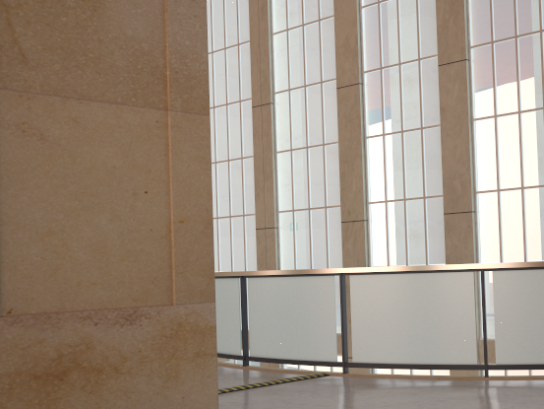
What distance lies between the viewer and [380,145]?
71.9 ft

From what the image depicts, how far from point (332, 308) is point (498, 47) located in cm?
831

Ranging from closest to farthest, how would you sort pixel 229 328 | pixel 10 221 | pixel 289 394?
pixel 10 221 → pixel 289 394 → pixel 229 328

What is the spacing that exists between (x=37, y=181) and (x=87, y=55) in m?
1.39

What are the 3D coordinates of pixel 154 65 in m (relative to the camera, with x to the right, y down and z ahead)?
(-1.23, -1.46, 9.39)

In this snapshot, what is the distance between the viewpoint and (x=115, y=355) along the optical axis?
875cm

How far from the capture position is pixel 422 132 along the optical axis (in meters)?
20.9

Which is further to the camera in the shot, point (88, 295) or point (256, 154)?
point (256, 154)

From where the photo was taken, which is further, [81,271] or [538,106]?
[538,106]

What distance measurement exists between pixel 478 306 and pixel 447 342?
6.48 m

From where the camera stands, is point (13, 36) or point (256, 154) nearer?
point (13, 36)

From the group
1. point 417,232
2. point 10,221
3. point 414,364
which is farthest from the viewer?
point 417,232

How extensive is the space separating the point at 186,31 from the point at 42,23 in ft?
5.56

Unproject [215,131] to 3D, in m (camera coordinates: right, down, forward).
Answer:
(-1.68, -2.19, 26.65)

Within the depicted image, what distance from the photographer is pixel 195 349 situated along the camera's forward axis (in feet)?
30.9

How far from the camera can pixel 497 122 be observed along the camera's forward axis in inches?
764

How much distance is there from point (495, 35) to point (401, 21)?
2802mm

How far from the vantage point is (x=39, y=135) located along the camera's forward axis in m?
8.42

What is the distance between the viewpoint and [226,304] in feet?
54.4

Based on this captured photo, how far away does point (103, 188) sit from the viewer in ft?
29.0

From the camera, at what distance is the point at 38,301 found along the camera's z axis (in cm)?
827

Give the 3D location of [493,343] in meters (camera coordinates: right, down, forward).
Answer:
(4.98, 3.12, 19.18)

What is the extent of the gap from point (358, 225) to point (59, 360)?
1450cm
